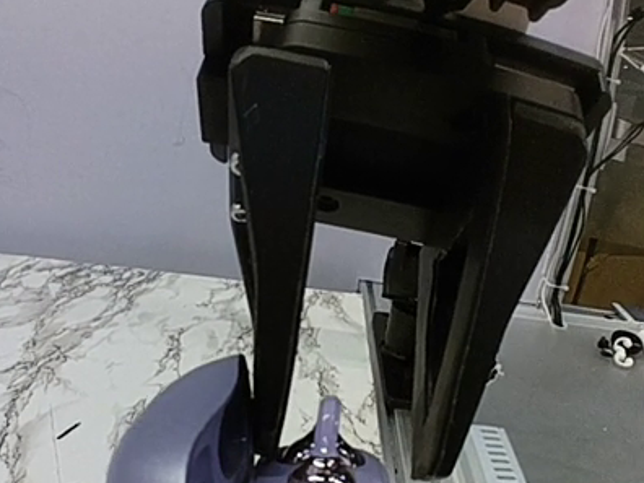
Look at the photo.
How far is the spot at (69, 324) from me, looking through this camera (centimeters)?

56.8cm.

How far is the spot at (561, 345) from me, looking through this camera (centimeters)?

67.9cm.

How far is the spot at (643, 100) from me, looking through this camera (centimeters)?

69.7cm.

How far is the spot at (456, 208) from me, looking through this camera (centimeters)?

13.3cm.

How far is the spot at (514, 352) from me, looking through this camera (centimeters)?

64.8cm.

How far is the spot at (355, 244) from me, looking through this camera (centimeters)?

78.0cm.

